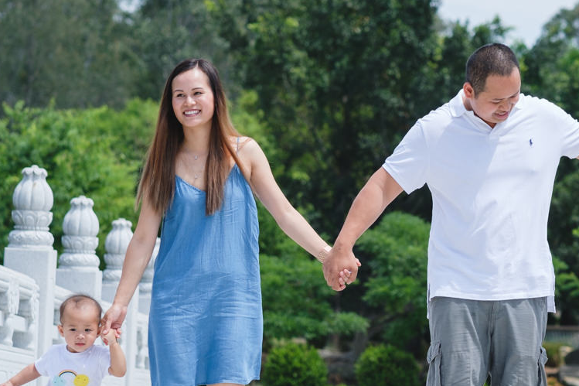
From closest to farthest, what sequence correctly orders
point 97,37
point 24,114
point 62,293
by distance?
point 62,293 → point 24,114 → point 97,37

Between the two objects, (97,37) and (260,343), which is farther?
(97,37)

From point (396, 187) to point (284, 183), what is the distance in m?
23.9

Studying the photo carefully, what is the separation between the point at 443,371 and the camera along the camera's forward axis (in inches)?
171

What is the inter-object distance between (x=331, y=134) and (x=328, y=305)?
583cm

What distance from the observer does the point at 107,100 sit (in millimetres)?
43856

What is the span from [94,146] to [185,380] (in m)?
20.2

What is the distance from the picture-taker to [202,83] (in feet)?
15.1

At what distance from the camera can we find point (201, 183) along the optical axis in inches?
179

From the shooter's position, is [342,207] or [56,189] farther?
[342,207]

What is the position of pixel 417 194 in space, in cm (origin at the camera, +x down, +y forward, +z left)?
(3, 2698, -306)

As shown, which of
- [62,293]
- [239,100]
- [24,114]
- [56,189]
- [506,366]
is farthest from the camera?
[239,100]

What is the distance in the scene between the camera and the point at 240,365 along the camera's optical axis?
14.4 ft

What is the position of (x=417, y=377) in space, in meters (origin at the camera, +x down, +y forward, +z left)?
(3.82, 23.26, -2.65)

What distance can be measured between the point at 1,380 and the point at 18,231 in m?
1.37

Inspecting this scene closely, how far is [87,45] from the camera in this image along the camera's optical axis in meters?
44.4

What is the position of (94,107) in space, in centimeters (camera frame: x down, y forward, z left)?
(-315, 4229, 715)

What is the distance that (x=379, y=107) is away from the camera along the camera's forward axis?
2781 centimetres

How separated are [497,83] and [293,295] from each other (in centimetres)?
1988

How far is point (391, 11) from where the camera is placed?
28.1 metres

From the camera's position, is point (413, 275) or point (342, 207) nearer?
point (413, 275)

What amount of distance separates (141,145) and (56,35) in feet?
36.2

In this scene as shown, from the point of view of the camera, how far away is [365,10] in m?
28.7
